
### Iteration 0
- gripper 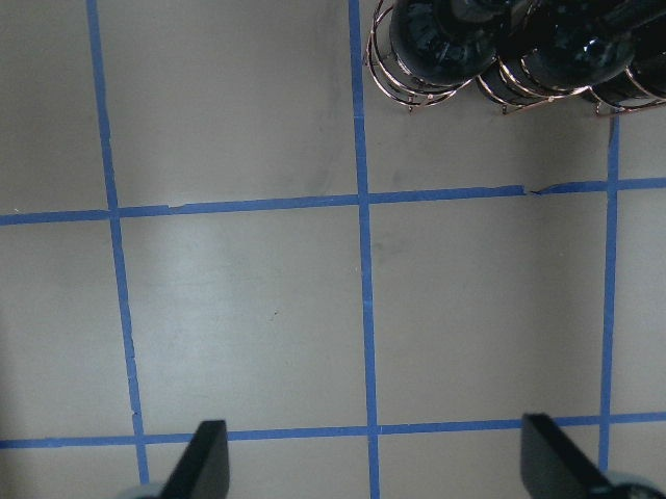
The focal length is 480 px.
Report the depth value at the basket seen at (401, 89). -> 17.6 in

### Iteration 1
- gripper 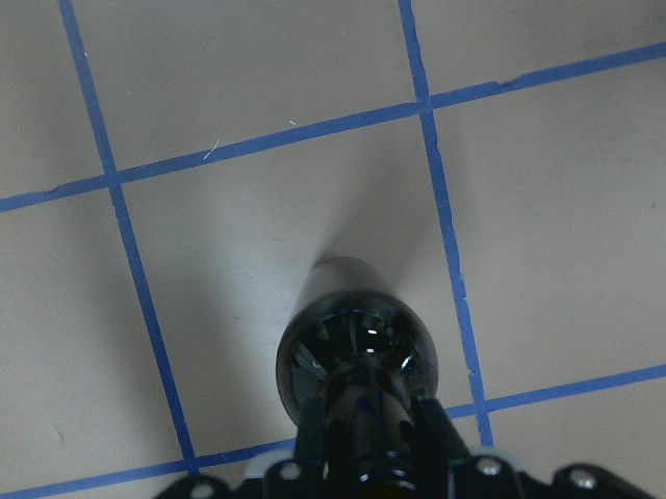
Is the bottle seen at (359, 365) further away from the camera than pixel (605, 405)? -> No
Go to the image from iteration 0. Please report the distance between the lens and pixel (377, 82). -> 17.4 in
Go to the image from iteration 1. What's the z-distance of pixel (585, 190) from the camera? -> 14.1 in
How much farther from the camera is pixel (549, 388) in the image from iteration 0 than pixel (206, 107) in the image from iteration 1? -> 5.2 in
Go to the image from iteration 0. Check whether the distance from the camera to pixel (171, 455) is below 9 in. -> No
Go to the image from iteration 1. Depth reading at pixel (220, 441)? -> 15.6 in
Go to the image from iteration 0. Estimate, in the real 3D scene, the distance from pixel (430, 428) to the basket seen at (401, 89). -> 13.4 in
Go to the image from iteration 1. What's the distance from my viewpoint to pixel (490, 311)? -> 14.7 in
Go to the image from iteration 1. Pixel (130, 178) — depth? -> 14.4 in
